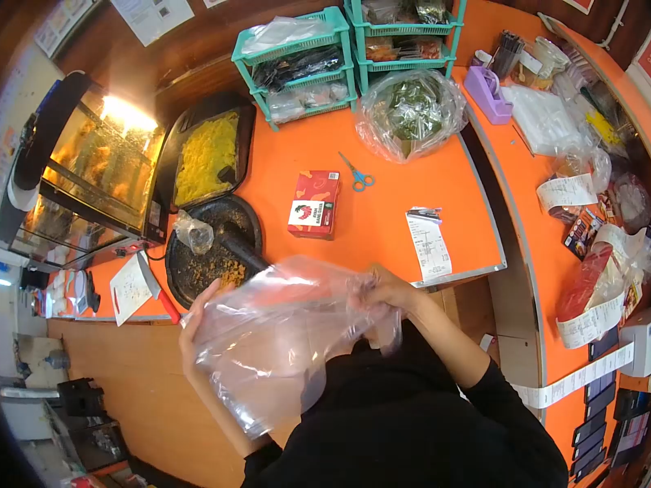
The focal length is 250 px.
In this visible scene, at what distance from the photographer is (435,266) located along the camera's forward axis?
1.875 feet

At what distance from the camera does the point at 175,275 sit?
67.2 cm

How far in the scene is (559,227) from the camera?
0.44 metres

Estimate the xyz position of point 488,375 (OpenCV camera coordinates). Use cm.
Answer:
(26.2, 21.7, 30.4)

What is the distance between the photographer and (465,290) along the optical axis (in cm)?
130.9

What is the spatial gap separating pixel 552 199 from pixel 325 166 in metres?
0.64

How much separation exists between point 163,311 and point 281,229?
48.4cm

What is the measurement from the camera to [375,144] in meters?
0.65

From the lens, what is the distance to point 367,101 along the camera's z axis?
0.63 m

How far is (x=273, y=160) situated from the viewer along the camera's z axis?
0.79m

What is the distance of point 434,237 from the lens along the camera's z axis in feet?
1.96

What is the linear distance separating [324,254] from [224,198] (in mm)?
342

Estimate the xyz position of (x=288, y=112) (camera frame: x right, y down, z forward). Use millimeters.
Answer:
(-122, -404, 691)

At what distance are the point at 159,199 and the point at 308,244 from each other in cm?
56.2

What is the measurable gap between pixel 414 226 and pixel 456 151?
0.29 m

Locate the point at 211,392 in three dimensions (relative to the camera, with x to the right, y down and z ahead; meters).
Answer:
(-0.194, 0.237, 0.326)

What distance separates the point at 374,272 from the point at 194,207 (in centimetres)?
62.0

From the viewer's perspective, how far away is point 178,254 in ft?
2.24
